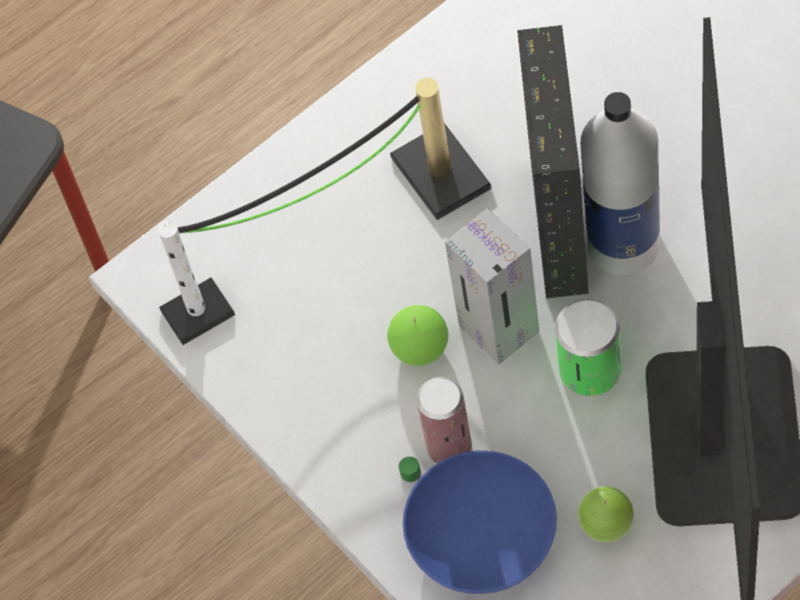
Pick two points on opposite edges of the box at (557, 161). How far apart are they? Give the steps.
True size: about 5.2 cm
Opposite edges: (531, 164), (578, 159)
Size in pixels = sqrt((578 - 531)^2 + (164 - 159)^2) = 47 px
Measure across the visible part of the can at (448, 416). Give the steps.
True size: about 5.2 cm
Opposite edges: (421, 423), (466, 413)
Size in pixels = sqrt((466 - 421)^2 + (423 - 413)^2) = 46 px
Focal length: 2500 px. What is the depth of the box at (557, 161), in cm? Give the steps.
Distance = focal length * true size / size in pixels = 2500 * 5.2 / 47 = 276.6 cm
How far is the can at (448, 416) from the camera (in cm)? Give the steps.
Distance = focal length * true size / size in pixels = 2500 * 5.2 / 46 = 282.6 cm
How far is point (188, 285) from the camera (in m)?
2.951
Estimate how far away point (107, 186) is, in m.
4.183
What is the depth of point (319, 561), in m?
3.818
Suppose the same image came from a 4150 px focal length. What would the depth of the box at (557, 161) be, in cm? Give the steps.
Distance = focal length * true size / size in pixels = 4150 * 5.2 / 47 = 459.1 cm
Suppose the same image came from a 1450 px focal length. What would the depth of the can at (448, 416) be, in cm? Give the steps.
Distance = focal length * true size / size in pixels = 1450 * 5.2 / 46 = 163.9 cm
